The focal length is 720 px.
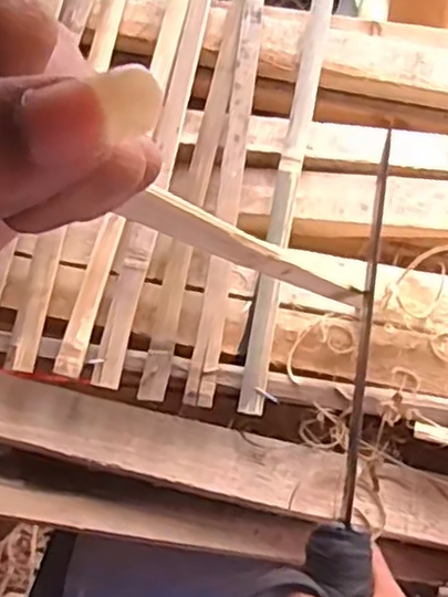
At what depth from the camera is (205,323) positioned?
1.872 ft

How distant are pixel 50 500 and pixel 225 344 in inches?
7.00

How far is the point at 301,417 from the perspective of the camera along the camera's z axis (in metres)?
0.58

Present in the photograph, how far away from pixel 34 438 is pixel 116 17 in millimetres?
400

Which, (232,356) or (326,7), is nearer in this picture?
(232,356)

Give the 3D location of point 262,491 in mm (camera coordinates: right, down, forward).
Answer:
(30, 142, 546)

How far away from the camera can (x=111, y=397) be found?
57.8 centimetres

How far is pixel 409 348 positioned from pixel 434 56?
295 millimetres

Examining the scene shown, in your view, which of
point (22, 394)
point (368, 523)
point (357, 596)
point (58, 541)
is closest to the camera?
point (357, 596)

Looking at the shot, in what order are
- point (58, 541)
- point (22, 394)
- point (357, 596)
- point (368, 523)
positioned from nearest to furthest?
point (357, 596) → point (368, 523) → point (22, 394) → point (58, 541)

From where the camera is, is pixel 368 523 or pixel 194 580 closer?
pixel 368 523

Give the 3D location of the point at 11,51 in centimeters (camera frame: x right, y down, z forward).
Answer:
(-3.7, -4.4, 12.7)

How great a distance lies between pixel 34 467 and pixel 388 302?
311mm

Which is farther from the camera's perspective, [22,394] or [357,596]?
[22,394]

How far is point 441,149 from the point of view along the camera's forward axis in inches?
24.61

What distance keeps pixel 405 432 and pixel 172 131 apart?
1.057 feet

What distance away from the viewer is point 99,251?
59.6 cm

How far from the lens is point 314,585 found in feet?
1.41

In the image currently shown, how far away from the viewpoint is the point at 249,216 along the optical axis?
24.05 inches

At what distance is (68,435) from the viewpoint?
0.58 meters

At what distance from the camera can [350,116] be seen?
660 mm

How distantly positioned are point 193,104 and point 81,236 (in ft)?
0.51

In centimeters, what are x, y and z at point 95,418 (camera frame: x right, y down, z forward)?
(-9.9, 9.2, 58.1)
